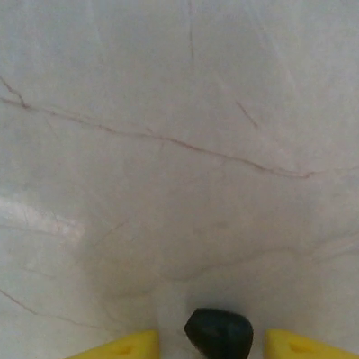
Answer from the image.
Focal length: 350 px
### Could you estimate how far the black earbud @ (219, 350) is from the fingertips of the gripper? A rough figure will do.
The fingertips are 1 cm from the black earbud @ (219, 350).

